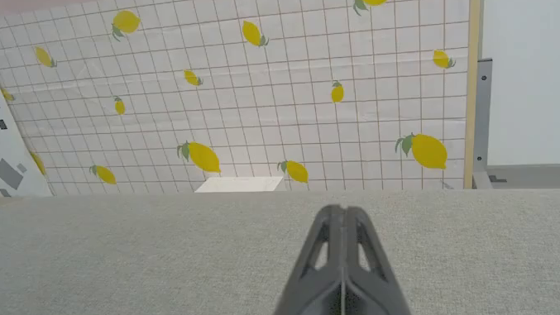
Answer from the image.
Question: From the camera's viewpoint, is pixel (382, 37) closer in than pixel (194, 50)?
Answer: yes

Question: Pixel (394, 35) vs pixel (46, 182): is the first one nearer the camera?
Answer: yes

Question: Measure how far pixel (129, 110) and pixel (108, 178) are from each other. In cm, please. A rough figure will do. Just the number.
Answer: 25

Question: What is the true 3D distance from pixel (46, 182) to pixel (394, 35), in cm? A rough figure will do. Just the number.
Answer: 113

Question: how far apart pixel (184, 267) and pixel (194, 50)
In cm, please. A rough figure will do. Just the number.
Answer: 72

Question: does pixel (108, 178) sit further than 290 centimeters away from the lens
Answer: no

